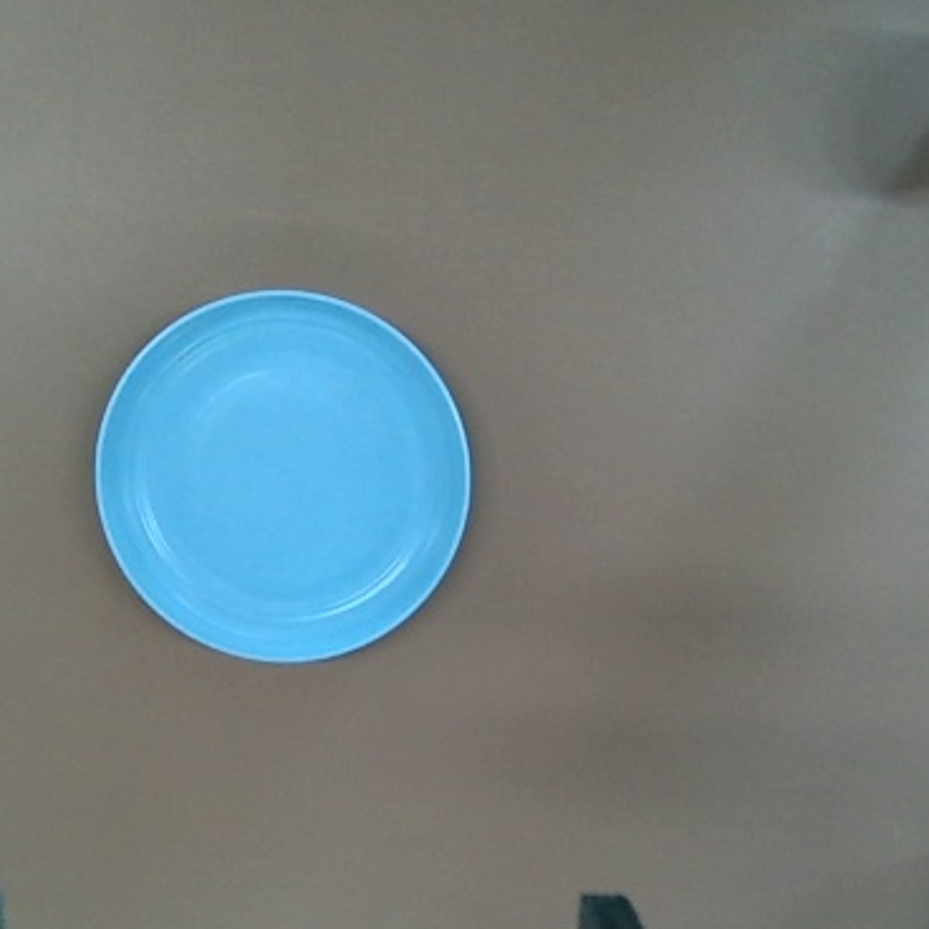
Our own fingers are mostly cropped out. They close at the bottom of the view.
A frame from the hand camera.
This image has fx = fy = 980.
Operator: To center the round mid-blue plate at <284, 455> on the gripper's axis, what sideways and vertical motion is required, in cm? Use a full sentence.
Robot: The gripper should go 3 cm to the left and 7 cm up.
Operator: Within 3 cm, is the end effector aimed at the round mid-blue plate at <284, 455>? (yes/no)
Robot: no
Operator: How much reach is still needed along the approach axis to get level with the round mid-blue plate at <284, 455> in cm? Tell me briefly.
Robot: 38 cm from the fingertips.
